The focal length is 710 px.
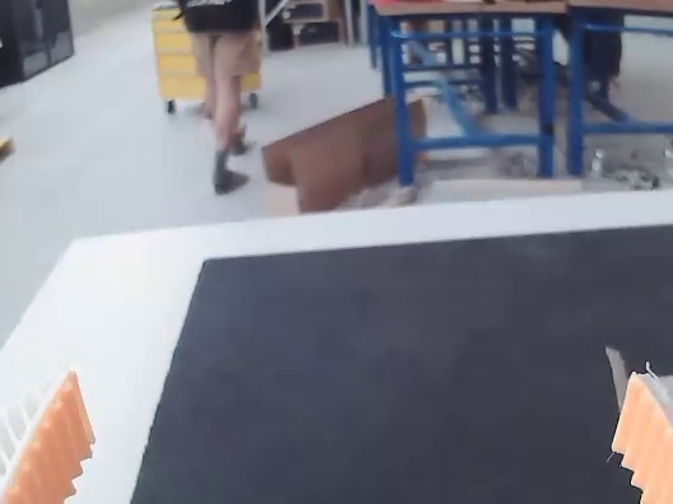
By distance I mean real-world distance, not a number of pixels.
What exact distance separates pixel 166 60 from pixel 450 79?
6.706 ft

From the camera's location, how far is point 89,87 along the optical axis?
21.273 feet

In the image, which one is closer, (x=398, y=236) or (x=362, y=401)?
(x=362, y=401)

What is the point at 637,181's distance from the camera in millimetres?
3130

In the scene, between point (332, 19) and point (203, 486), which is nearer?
point (203, 486)

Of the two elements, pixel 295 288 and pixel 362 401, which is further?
pixel 295 288

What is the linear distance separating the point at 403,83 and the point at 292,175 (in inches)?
26.93

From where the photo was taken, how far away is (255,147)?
4.077m

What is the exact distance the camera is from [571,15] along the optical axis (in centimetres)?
282.9

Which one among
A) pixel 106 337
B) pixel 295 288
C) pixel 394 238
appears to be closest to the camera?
pixel 106 337

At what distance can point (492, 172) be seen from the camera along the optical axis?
3.320m

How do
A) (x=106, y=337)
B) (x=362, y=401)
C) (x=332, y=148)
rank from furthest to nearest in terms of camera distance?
1. (x=332, y=148)
2. (x=106, y=337)
3. (x=362, y=401)

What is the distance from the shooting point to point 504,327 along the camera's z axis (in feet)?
2.522

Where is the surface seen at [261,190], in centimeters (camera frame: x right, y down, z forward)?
(-36.3, -30.1, 341.0)

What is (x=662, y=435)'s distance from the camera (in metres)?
0.105

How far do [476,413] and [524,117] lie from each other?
3909mm

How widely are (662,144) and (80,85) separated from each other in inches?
221.64

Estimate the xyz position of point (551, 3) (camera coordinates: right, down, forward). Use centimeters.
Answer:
(91.0, -107.7, 271.7)

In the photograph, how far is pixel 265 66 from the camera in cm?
644.9

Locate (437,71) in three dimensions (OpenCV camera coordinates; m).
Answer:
(0.708, -1.279, 4.796)

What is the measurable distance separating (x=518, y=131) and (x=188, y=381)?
11.575 feet

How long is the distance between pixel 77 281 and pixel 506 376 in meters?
0.631

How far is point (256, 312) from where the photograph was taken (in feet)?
2.777
